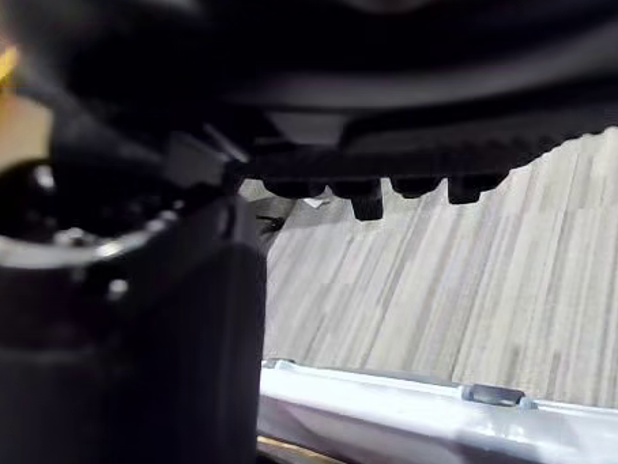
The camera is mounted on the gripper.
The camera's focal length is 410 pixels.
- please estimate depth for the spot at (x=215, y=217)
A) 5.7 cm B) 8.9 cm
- A
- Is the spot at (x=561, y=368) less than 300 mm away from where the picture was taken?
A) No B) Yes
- A
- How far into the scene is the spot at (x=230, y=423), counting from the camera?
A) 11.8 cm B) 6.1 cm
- B
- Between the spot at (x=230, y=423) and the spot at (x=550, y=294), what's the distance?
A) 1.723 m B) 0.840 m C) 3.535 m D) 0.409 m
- B
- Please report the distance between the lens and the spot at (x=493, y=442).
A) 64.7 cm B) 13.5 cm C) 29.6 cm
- B
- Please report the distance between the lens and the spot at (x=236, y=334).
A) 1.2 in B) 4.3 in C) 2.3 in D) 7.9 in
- C
